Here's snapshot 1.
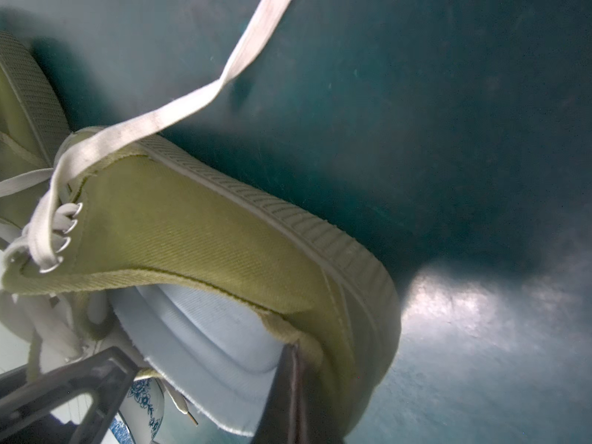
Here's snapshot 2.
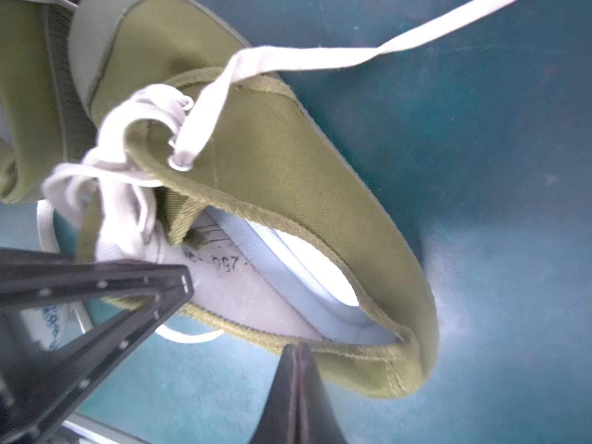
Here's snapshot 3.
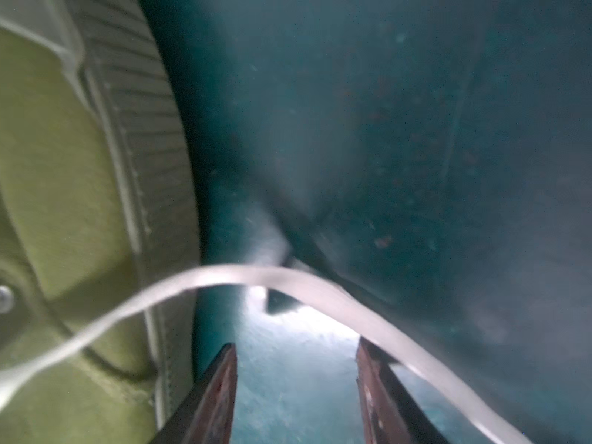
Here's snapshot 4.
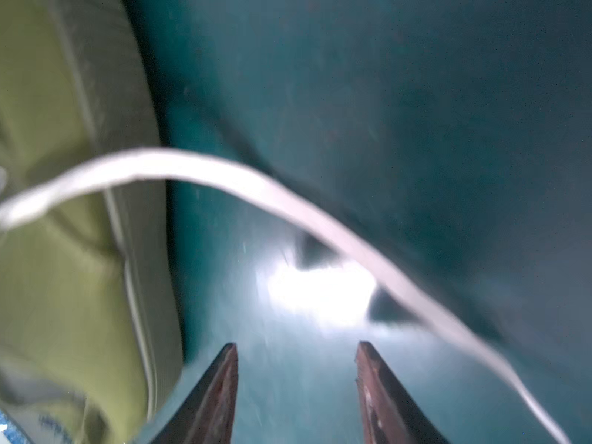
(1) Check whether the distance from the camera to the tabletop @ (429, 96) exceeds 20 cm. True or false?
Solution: false
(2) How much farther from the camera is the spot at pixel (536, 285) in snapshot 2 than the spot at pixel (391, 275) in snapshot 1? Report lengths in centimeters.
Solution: 2.4 cm
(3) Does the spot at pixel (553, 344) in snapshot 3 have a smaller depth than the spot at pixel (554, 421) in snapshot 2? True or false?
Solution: true
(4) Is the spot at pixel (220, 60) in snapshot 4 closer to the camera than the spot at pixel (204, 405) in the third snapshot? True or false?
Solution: false
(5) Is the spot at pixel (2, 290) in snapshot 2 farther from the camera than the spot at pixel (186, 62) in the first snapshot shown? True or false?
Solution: false
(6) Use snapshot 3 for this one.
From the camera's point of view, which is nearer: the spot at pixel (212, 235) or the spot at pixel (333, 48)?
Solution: the spot at pixel (333, 48)
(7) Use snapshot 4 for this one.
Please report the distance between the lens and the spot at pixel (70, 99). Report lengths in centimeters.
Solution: 7.2 cm
